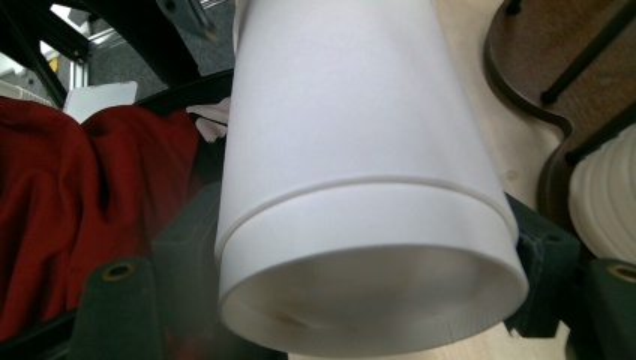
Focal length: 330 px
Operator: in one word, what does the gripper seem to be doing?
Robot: grasping
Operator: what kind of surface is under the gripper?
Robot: a pale wooden surface
Operator: Let me know the depth of the white paper cup seen at x=360, y=150. Answer in m.
Robot: 0.056
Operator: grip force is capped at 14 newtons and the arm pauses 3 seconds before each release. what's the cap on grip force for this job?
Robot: the grip force is capped at 14 newtons.
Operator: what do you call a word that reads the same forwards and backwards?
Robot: it's called a palindrome.
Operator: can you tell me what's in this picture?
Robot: a white cup-like object sits between dark gripper jaws, with red fabric on the left and a brown wooden piece with black rods on the right.
Operator: Would you say the spot at pixel x=242, y=156 is behind the spot at pixel x=608, y=36, depth-wise, from the camera's view?
Robot: no
